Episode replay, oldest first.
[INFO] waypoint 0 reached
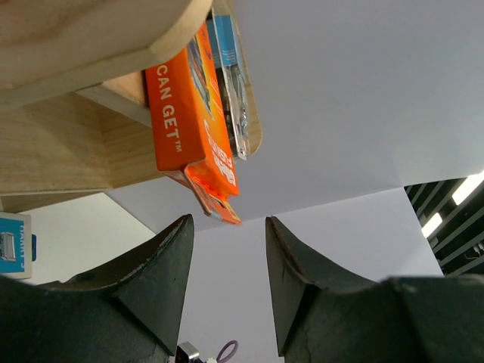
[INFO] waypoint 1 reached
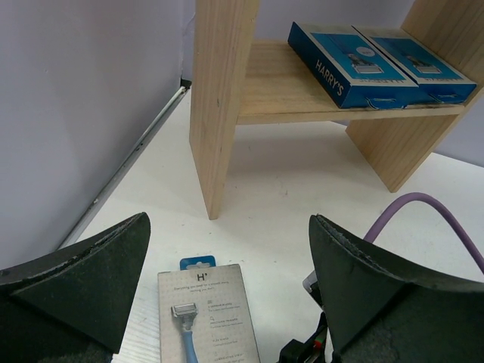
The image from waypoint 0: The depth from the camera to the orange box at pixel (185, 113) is 5.6 in.
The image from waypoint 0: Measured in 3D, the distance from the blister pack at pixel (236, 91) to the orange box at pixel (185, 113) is 11.4 in.
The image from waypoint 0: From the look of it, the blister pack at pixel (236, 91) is 16.2 in from the camera.
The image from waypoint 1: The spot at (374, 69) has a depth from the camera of 16.0 in.
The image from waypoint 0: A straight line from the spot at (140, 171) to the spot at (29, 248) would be 9.8 in long.
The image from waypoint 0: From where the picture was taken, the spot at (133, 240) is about 37.7 in away.
